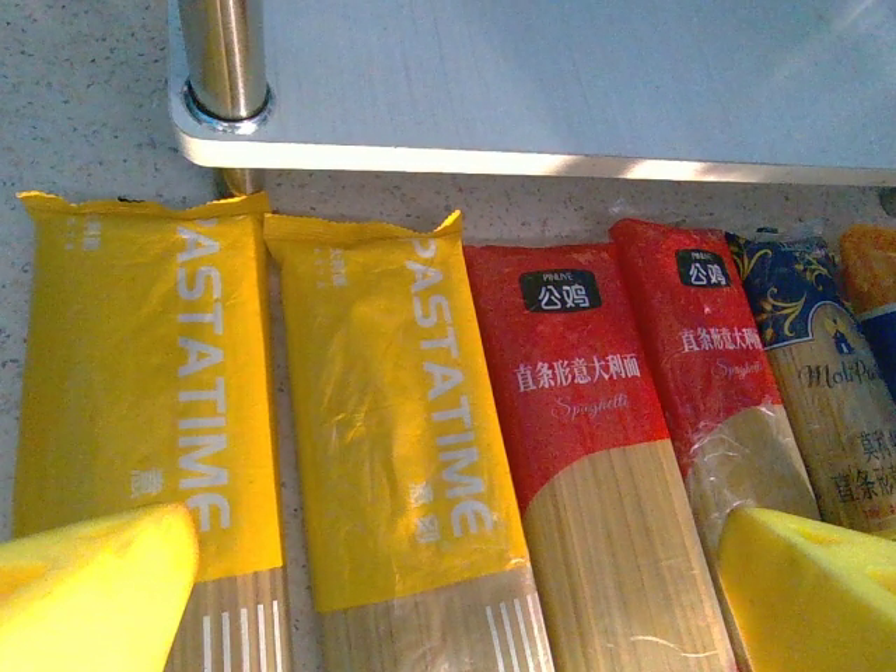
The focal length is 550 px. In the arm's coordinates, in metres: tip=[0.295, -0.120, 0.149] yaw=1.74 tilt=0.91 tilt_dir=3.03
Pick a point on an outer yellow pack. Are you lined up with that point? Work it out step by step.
Outer yellow pack: at (147, 392)
Where the gripper would land if lowered straight down: (350, 545)
Error right in the image ≈ -0.075 m
Error up in the image ≈ 0.048 m
Image right, in the arm's axes = (cos(yaw), sin(yaw)) = (cos(1.74), sin(1.74)) = (-0.168, 0.986)
Image up, in the arm's axes = (-sin(yaw), cos(yaw)) = (-0.986, -0.168)
Move = error right * image right + error up * image up = -0.075 * (-0.168, 0.986) + 0.048 * (-0.986, -0.168) = (-0.035, -0.082) m
Goal = tip + move = (0.295, -0.120) + (-0.035, -0.082) = (0.260, -0.202) m
Distance to move = sqrt((-0.035)^2 + (-0.082)^2) = 0.089 m
Lined up (within 0.02 m)? 0.089 >= 0.02, so no
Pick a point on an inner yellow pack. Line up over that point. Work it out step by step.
Inner yellow pack: at (412, 511)
Where the gripper would land if lowered straight down: (350, 545)
Error right in the image ≈ 0.022 m
Error up in the image ≈ 0.012 m
Image right, in the arm's axes = (cos(yaw), sin(yaw)) = (cos(1.74), sin(1.74)) = (-0.168, 0.986)
Image up, in the arm's axes = (-sin(yaw), cos(yaw)) = (-0.986, -0.168)
Move = error right * image right + error up * image up = 0.022 * (-0.168, 0.986) + 0.012 * (-0.986, -0.168) = (-0.016, 0.020) m
Goal = tip + move = (0.295, -0.120) + (-0.016, 0.020) = (0.279, -0.100) m
Distance to move = sqrt((-0.016)^2 + 0.020^2) = 0.026 m
Lined up before the move (within 0.02 m)? 0.026 >= 0.02, so no
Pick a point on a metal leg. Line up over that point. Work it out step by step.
Metal leg: at (228, 91)
Where the gripper would land if lowered straight down: (350, 545)
Error right in the image ≈ -0.060 m
Error up in the image ≈ 0.138 m
Image right, in the arm's axes = (cos(yaw), sin(yaw)) = (cos(1.74), sin(1.74)) = (-0.168, 0.986)
Image up, in the arm's axes = (-sin(yaw), cos(yaw)) = (-0.986, -0.168)
Move = error right * image right + error up * image up = -0.060 * (-0.168, 0.986) + 0.138 * (-0.986, -0.168) = (-0.126, -0.082) m
Goal = tip + move = (0.295, -0.120) + (-0.126, -0.082) = (0.169, -0.202) m
Distance to move = sqrt((-0.126)^2 + (-0.082)^2) = 0.150 m
Lined up before the move (within 0.02 m)? 0.150 >= 0.02, so no
